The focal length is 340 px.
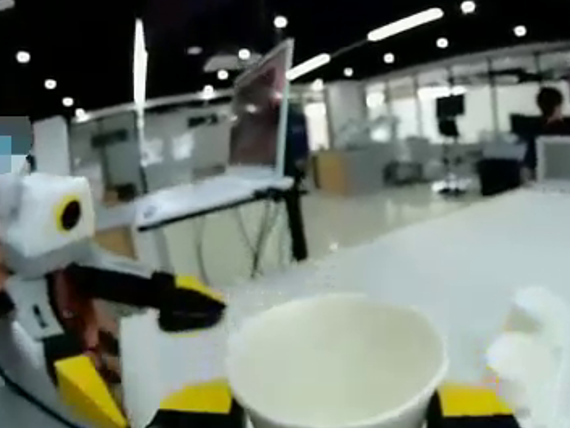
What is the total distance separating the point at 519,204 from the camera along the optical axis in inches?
31.33

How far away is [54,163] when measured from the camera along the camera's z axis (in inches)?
210.08

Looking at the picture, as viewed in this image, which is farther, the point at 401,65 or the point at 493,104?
the point at 401,65

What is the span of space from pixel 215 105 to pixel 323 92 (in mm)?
2035

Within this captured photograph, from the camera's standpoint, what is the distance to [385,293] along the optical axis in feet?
1.485

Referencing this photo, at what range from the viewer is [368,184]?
5.456 metres

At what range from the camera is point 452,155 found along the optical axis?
516.2 cm

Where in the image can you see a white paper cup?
[336, 381]

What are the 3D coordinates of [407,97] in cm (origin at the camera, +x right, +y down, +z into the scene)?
(210.5, -208.7, 551.4)

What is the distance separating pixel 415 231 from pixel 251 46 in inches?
197.17

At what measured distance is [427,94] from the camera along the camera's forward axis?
210.61 inches

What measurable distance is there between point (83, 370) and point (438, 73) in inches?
246.26

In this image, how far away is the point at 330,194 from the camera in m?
5.683

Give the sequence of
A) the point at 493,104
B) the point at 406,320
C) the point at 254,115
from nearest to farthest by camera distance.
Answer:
the point at 406,320 < the point at 254,115 < the point at 493,104

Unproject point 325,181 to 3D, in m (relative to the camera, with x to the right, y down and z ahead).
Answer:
(0.682, -0.552, 5.780)

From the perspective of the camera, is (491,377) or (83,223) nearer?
(491,377)

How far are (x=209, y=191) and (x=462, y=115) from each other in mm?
4395

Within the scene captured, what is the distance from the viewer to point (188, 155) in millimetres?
6163
